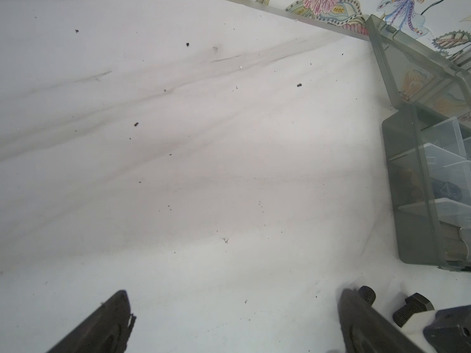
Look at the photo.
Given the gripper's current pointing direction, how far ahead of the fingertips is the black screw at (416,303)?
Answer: 89 millimeters along the approach axis.
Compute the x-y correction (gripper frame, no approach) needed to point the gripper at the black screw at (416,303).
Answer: Move the gripper 199 millimeters to the right and 129 millimeters down.
